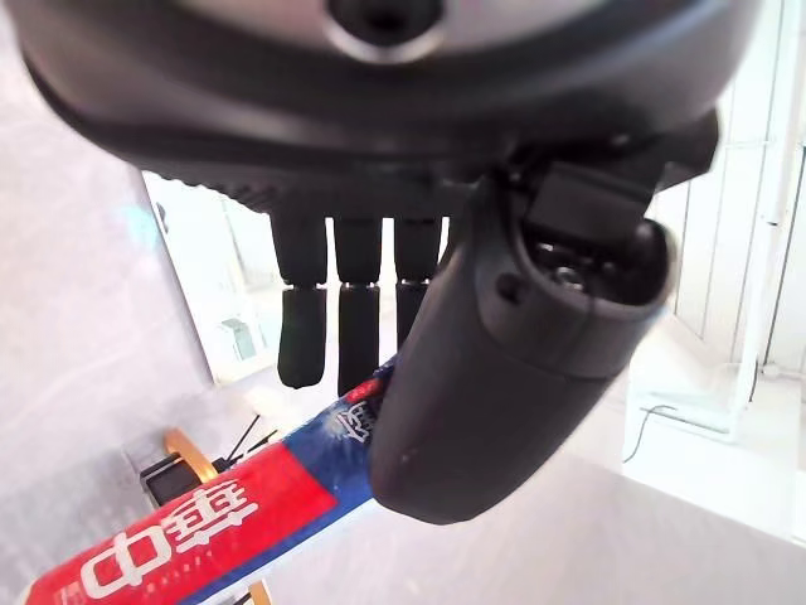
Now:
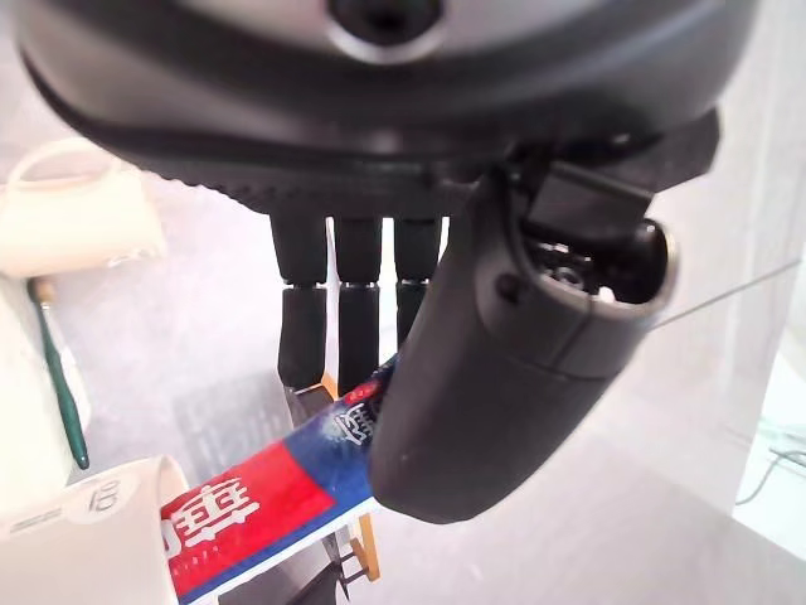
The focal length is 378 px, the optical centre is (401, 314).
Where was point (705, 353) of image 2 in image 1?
out of view
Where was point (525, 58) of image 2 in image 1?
on the gripper
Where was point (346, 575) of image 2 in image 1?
out of view
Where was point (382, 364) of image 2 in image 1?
on the gripper
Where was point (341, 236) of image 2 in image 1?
on the gripper
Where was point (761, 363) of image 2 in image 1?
out of view
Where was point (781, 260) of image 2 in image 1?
out of view
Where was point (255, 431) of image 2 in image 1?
moved
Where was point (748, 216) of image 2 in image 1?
out of view
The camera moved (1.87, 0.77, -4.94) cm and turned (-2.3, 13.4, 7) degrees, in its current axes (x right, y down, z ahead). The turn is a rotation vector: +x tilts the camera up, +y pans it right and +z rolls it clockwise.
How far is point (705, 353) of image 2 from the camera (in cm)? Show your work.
In image 1: out of view, so can't triangulate
Depth by eye ≈ 38.3 cm
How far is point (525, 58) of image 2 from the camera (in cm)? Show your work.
In image 1: it moves with the camera, so can't triangulate
Depth by eye ≈ 4.1 cm
